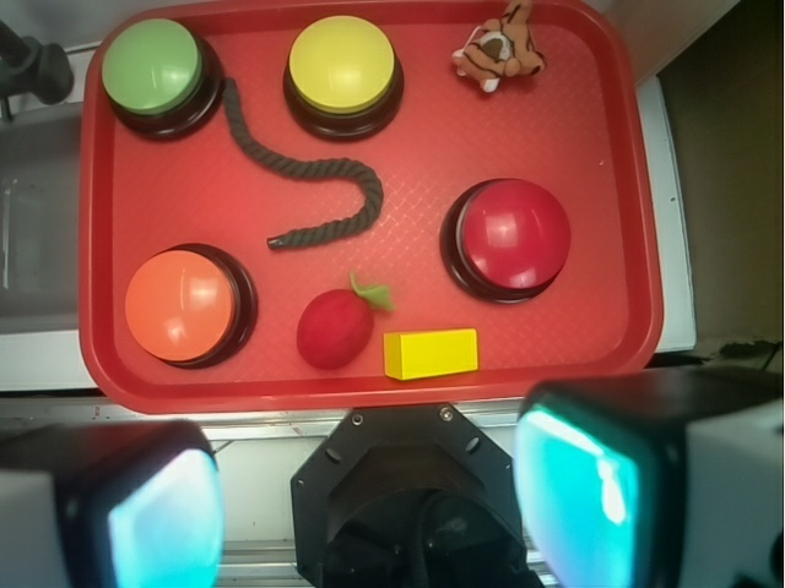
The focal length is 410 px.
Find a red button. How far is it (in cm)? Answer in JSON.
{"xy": [513, 233], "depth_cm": 25.5}
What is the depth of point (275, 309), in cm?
28.5
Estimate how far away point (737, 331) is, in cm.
25.7
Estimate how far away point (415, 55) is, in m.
0.305
